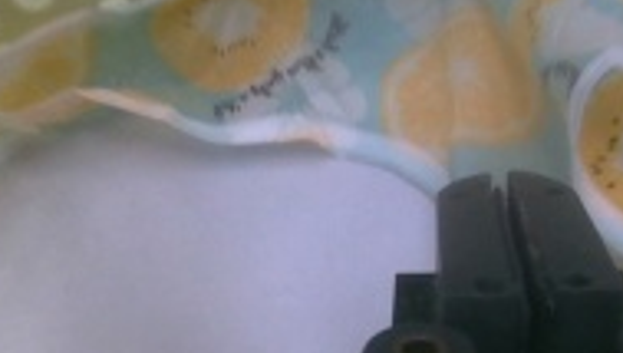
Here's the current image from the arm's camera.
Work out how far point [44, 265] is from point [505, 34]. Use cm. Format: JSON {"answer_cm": 13.3}
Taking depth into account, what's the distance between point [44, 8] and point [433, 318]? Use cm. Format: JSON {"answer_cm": 15.1}
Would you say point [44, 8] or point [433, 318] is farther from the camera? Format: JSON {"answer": "point [44, 8]"}
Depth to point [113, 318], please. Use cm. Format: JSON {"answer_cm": 18.2}
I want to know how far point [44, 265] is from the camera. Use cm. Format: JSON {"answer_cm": 19.6}
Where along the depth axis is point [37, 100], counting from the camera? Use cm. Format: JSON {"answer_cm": 20.8}
